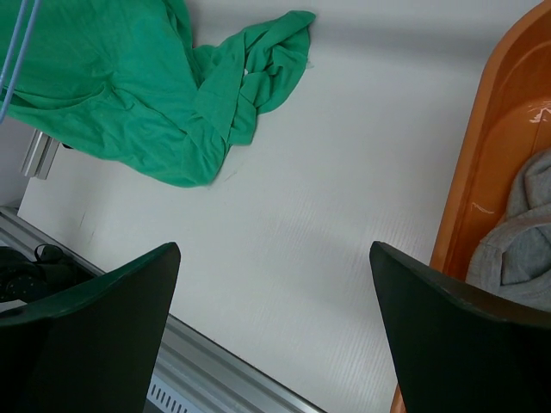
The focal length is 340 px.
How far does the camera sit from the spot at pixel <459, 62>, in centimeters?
Looks like 40 cm.
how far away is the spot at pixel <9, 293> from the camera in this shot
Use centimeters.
Approximately 49 cm.
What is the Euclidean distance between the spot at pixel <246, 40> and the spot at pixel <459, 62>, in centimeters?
Approximately 28 cm.
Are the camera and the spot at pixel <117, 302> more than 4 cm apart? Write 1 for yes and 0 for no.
1
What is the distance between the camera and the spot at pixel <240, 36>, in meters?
About 0.48 m from the camera.
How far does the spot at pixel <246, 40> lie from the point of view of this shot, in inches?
The depth is 18 in.
